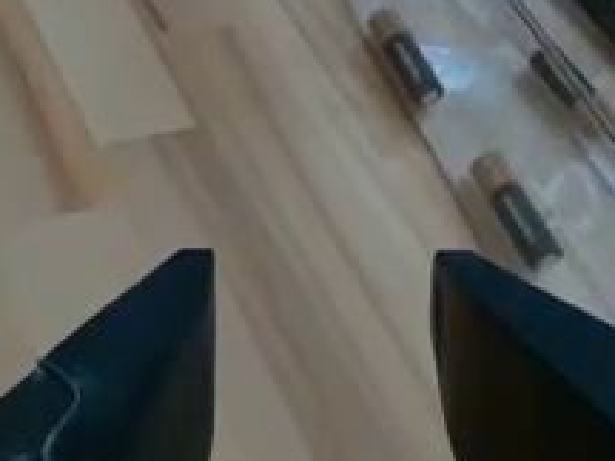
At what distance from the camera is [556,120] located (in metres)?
0.427

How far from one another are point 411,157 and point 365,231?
4.9 centimetres

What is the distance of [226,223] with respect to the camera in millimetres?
323

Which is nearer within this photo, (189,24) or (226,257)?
(226,257)

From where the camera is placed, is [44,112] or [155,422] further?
[44,112]

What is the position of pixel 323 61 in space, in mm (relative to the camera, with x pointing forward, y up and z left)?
(393, 73, -6)

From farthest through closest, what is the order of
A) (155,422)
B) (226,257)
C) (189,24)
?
(189,24) > (226,257) > (155,422)

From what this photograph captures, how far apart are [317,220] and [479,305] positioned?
25.0 cm

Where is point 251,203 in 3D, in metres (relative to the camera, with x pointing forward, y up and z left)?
(0.332, 0.010, 0.021)

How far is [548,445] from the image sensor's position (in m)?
0.078

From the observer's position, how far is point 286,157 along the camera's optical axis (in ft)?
1.156

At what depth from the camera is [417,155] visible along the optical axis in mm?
380

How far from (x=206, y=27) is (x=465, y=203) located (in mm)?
128

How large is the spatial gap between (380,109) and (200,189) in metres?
0.098

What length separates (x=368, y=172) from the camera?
1.196 feet

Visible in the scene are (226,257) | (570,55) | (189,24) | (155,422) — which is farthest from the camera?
(570,55)

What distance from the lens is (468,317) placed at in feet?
0.305

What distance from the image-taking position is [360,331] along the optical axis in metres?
0.317

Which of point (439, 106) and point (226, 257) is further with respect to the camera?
point (439, 106)

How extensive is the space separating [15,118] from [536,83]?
0.246m

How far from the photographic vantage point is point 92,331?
0.081 m

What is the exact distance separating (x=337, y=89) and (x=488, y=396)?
30.6 cm

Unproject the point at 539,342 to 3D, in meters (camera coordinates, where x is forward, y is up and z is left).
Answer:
(0.082, -0.009, -0.019)
